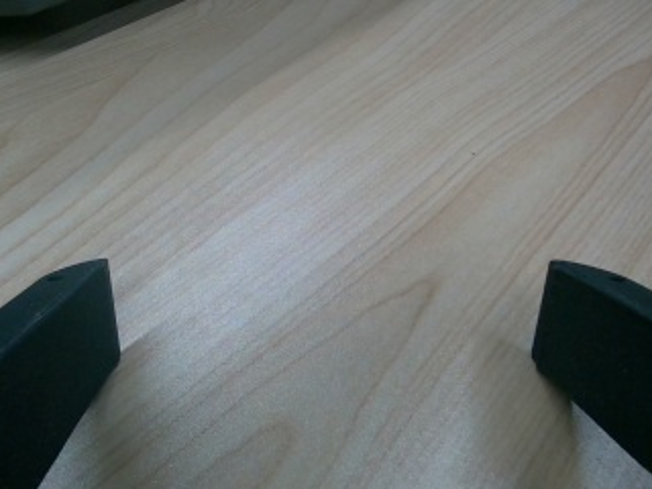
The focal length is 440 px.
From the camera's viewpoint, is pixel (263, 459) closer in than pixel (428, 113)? Yep.
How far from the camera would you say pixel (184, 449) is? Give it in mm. 83
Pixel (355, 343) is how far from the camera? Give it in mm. 99
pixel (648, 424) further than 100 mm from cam Nope.
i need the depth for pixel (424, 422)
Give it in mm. 90
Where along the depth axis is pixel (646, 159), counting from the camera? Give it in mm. 143
